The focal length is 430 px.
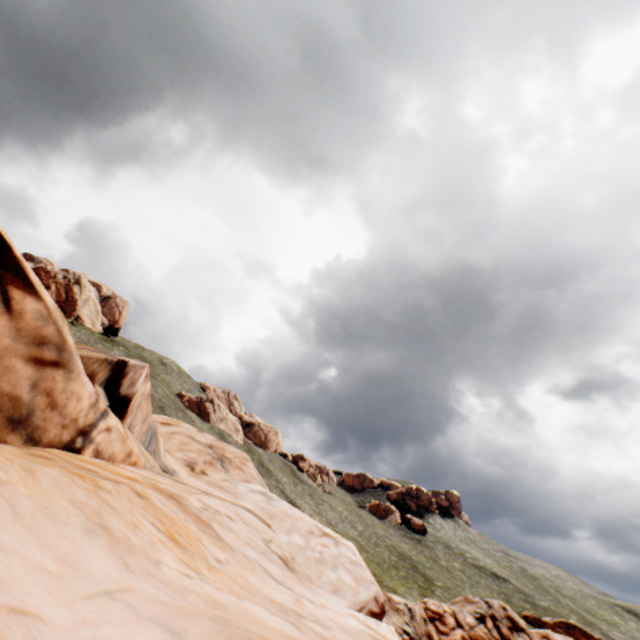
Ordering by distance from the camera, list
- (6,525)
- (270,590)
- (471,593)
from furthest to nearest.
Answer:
(471,593) → (270,590) → (6,525)

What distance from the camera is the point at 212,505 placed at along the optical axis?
327 inches

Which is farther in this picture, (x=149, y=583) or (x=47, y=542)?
(x=149, y=583)

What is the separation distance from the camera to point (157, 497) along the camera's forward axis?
6548 millimetres

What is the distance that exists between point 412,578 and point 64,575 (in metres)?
75.4

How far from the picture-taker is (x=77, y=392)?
750 cm

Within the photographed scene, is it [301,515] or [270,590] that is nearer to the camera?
[270,590]

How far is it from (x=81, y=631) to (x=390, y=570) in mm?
74736

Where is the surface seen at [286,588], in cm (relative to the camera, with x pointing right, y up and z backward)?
(-54, -413, -668)

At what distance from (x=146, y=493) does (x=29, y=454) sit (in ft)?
5.80

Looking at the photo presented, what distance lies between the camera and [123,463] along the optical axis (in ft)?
28.7

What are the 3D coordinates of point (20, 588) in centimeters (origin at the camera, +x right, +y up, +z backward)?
(-189, -169, -260)

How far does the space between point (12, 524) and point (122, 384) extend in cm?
927

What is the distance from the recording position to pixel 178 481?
10.0 m

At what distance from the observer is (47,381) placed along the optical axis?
22.8ft

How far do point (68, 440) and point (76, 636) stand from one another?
553 centimetres

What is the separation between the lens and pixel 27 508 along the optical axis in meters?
3.88

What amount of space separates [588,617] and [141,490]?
101 metres

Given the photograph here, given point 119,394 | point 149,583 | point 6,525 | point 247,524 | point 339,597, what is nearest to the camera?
point 6,525

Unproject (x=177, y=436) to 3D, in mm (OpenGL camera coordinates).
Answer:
(-8664, -7059, -25479)

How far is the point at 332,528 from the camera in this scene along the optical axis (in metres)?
71.2

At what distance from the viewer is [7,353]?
6349mm

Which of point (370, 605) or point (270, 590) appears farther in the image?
point (370, 605)
